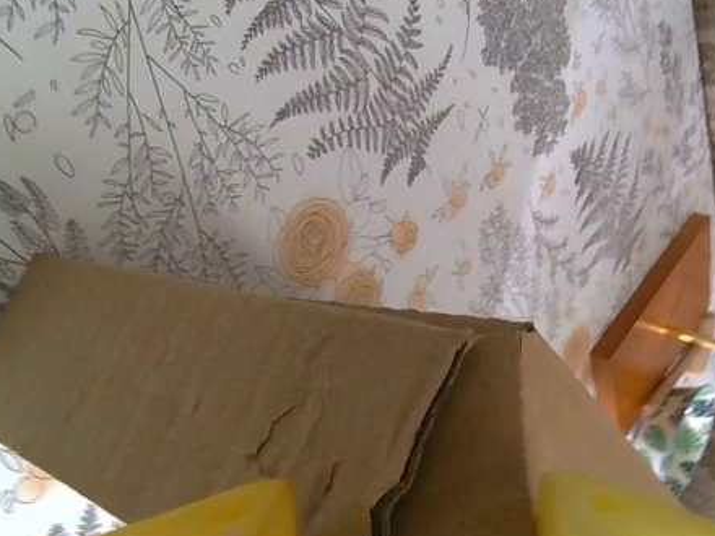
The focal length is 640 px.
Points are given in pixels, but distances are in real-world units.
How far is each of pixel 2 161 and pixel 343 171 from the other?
132 millimetres

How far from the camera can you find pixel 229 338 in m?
0.13

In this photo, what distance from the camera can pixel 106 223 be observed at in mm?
215

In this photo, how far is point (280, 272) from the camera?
0.885 feet

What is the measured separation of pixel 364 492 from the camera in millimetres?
95

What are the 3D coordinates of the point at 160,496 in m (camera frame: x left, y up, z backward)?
(0.037, -0.043, -0.122)

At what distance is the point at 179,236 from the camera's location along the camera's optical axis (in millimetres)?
234

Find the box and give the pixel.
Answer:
[205,387]

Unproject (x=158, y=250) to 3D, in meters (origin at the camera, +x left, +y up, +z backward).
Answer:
(0.070, 0.006, -0.230)

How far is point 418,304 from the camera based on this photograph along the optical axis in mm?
337

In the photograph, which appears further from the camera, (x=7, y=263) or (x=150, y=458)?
(x=7, y=263)

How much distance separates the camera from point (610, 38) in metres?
0.41

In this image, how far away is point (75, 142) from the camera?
20.3cm

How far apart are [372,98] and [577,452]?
0.678ft

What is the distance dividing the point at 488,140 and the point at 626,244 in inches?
8.88

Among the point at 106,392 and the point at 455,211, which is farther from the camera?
the point at 455,211

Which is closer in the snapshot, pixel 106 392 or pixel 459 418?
pixel 459 418

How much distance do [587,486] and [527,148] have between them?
31.8cm
